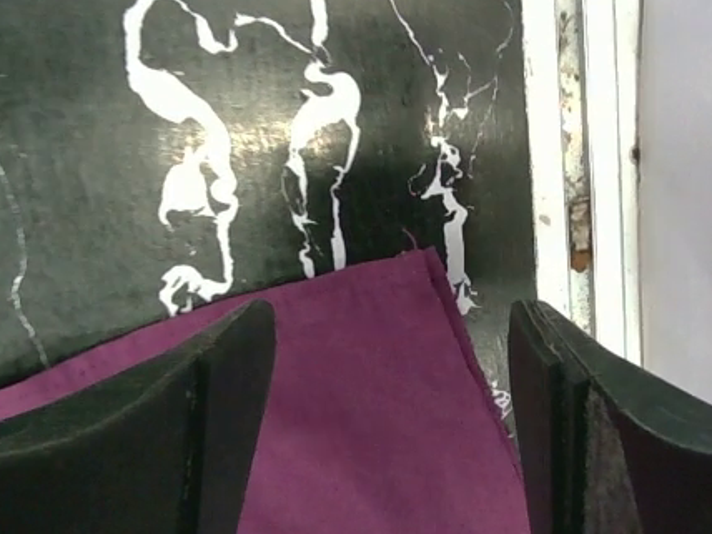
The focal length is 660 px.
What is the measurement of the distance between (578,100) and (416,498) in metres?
0.140

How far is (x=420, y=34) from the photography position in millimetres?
186

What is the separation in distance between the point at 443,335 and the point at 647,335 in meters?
0.082

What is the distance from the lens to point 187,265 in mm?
203

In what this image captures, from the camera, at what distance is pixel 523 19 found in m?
0.185

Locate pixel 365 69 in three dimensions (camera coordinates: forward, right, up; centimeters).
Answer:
(18.8, 0.3, 5.7)

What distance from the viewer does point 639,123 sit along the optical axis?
21.3 cm

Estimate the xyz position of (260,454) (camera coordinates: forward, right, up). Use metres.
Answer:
(0.216, -0.030, -0.060)

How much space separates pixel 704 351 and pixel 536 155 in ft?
0.271

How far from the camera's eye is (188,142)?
19.4 cm

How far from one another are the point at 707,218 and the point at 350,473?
0.139m

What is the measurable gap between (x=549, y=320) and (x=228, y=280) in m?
0.111

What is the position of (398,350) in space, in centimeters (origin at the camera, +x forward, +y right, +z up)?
(20.7, 1.4, -2.6)

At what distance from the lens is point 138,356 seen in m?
0.207

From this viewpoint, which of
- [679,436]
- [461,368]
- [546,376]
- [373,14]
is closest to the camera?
[679,436]

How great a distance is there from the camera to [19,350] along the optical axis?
0.690 feet

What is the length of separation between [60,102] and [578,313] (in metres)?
0.177

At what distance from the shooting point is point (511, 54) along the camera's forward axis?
186 mm

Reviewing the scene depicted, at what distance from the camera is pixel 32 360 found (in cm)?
21.1

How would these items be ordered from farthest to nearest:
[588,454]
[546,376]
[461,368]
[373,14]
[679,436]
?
[461,368], [373,14], [546,376], [588,454], [679,436]

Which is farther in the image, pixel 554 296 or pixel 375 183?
pixel 554 296

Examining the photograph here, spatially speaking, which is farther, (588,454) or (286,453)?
(286,453)
